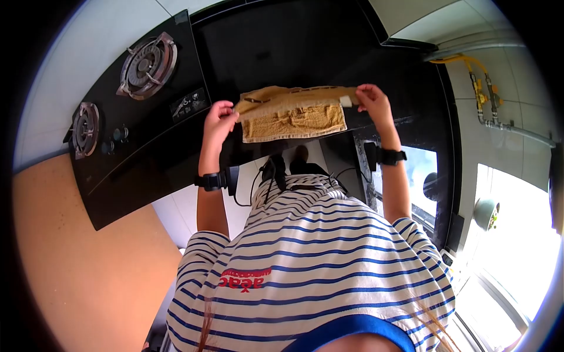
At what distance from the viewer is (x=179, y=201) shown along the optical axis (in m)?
1.371

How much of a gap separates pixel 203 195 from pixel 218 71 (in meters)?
0.498

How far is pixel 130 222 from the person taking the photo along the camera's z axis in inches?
37.26

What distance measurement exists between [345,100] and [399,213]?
295mm

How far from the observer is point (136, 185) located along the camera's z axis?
445 millimetres

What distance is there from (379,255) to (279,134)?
1.451 feet

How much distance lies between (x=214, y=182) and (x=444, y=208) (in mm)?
1149

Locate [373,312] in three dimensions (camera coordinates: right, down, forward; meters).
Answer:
(0.080, 0.115, 0.126)

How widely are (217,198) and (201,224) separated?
0.070 m

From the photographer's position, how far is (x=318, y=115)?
522 millimetres

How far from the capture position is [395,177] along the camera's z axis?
0.356 m

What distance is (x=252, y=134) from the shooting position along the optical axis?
523 millimetres

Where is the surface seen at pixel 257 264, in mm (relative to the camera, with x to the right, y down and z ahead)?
(-34, 85, 188)

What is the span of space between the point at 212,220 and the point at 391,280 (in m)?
0.344

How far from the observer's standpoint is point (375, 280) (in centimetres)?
15.8

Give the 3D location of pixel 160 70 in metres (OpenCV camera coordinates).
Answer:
(-0.344, -0.319, 0.317)

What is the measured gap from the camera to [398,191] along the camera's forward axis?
356 millimetres

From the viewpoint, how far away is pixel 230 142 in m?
0.724
